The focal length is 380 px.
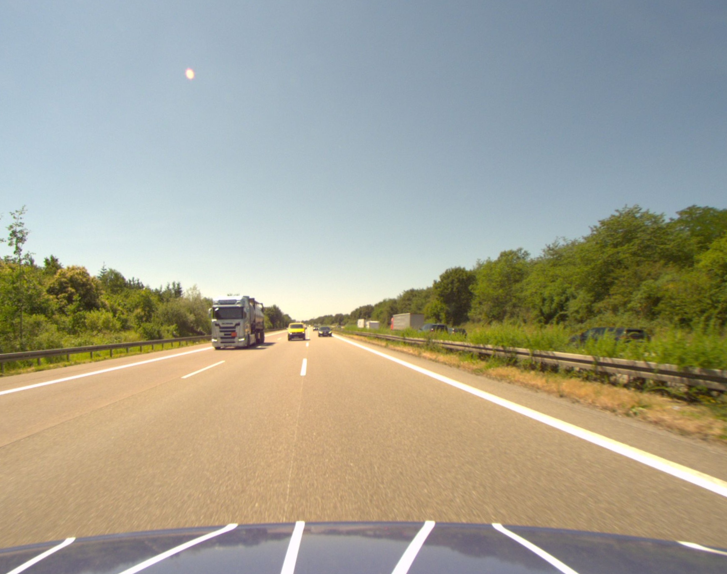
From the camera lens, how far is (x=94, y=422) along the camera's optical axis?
19.9 feet

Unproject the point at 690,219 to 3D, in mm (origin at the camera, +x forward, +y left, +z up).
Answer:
(49755, -34738, 6854)

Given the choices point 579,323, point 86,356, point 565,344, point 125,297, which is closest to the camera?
point 565,344

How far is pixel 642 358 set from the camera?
25.7 feet

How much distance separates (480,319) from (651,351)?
63.9m

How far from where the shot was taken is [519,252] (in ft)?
210

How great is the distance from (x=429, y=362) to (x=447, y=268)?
6552 cm

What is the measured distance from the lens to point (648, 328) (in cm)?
3624

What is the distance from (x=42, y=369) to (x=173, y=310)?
1230 inches

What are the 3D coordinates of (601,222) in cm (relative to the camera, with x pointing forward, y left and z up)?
(5038, -2637, 695)

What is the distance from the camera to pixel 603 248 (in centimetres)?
4570

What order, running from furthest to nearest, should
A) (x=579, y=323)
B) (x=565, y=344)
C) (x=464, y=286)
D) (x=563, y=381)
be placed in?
(x=464, y=286), (x=579, y=323), (x=565, y=344), (x=563, y=381)

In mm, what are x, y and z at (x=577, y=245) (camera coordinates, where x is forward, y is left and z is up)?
(55348, -26389, 4874)

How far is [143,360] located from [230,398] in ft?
43.3

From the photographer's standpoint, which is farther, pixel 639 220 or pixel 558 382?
pixel 639 220

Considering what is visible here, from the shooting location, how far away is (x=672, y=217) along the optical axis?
51.0 meters

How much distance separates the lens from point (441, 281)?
261 feet

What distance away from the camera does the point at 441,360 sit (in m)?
15.9

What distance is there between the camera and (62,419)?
620cm

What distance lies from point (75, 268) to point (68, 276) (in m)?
1.84

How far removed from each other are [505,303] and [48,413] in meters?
64.8

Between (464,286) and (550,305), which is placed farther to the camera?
(464,286)
